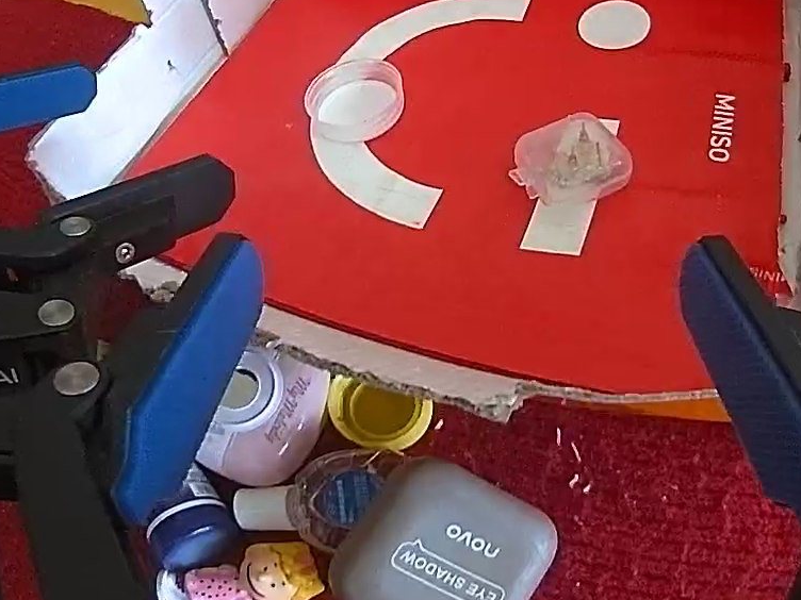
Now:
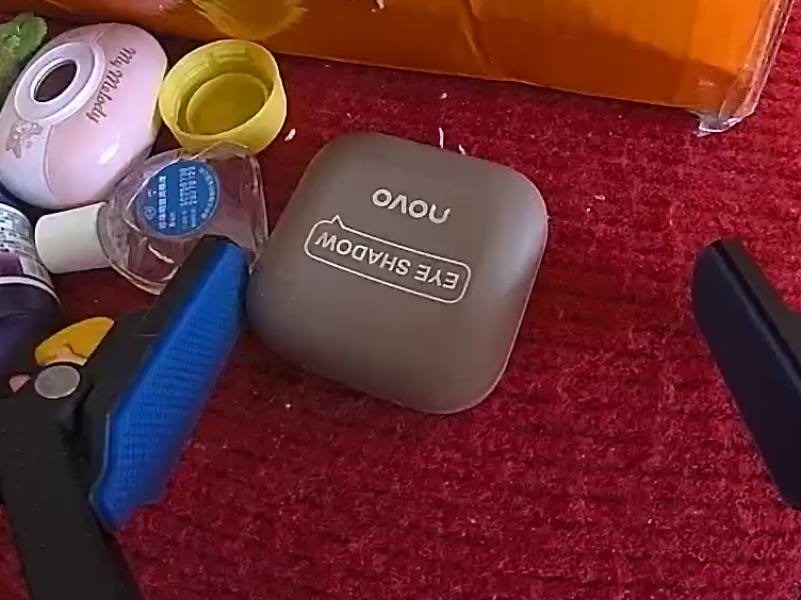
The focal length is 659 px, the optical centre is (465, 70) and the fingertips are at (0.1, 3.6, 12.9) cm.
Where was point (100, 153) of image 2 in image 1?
[285, 457]
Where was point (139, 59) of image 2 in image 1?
[311, 389]
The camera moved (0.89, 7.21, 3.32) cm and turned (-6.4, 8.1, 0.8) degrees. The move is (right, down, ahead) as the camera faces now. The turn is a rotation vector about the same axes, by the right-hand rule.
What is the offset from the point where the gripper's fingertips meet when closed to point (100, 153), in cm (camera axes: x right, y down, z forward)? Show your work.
In image 1: (285, 457)
Lens distortion: too large to triangulate
Depth by eye ≈ 12.5 cm
Right of the camera ≈ -7.8 cm
Down from the camera ≈ 1.8 cm
From the fingertips = (right, down, depth) − fingertips = (-7.8, 1.8, 12.5) − (0.1, 3.6, 12.9) = (-7.9, -1.8, -0.4) cm
Between the fingers? no
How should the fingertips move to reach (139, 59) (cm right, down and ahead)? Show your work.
In image 1: (311, 389)
Lens distortion: too large to triangulate
Depth by eye ≈ 14.2 cm
Right of the camera ≈ -7.7 cm
Down from the camera ≈ -0.3 cm
From the fingertips = (right, down, depth) − fingertips = (-7.7, -0.3, 14.2) − (0.1, 3.6, 12.9) = (-7.8, -3.9, 1.3) cm
Between the fingers? no
